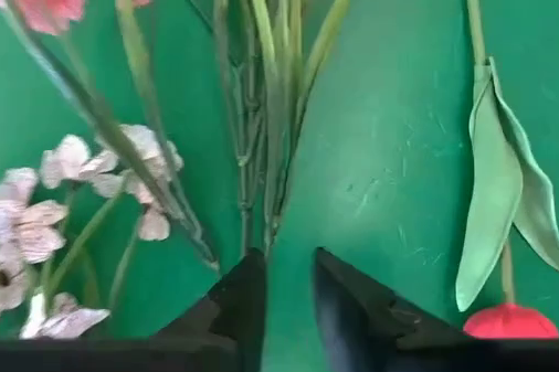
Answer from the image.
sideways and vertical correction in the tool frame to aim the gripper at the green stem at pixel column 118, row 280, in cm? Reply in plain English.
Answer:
To line the gripper up with the green stem at pixel column 118, row 280 in its own frame, it should move 7.3 cm left and 3.2 cm down.
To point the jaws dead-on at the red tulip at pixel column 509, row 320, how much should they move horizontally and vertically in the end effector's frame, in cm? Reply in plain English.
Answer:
Aligning the claw with the red tulip at pixel column 509, row 320 in the gripper frame takes 9.2 cm right and 3.9 cm down.
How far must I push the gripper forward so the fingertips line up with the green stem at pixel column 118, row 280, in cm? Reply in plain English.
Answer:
Only counting the approach direction, the green stem at pixel column 118, row 280 is forward of the fingertip plane by 4.1 cm.
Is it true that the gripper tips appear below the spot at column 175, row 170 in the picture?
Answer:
Yes.
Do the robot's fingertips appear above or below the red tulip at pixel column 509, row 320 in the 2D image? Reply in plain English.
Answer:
The robot's fingertips appear above the red tulip at pixel column 509, row 320 in the 2D image.
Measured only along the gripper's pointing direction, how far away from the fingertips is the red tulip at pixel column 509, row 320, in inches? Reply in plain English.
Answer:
Along where the gripper points, the separation between its tips and the red tulip at pixel column 509, row 320 is 0.9 in.
